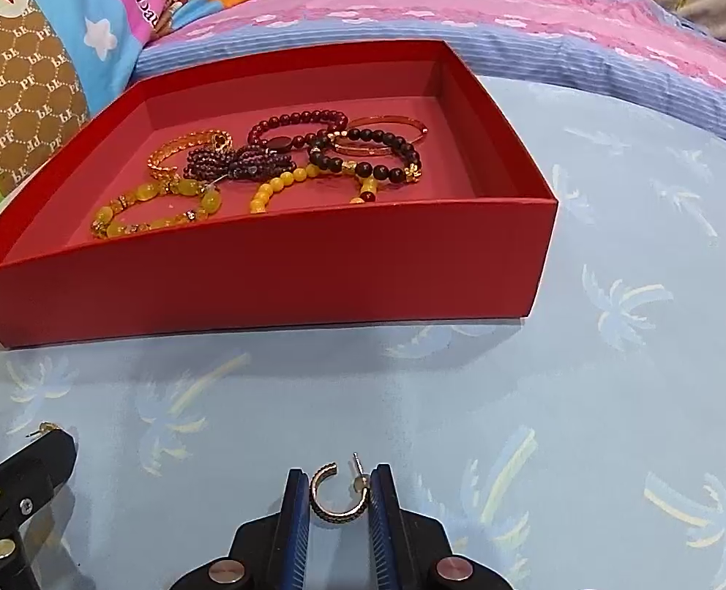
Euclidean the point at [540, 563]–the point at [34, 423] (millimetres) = 188
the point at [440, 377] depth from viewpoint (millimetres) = 145
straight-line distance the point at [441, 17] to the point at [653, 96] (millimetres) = 243
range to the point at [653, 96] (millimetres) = 357
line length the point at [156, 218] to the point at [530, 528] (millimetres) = 228
